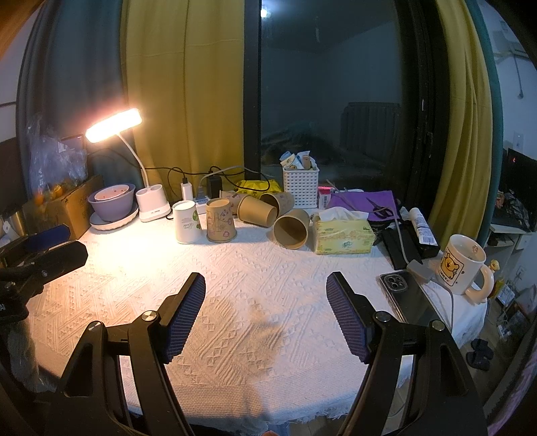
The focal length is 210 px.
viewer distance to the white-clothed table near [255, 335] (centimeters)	24.7
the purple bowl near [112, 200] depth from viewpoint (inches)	17.7
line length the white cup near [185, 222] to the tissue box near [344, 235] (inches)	13.1
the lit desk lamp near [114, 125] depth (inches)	13.5
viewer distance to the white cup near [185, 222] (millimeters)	430
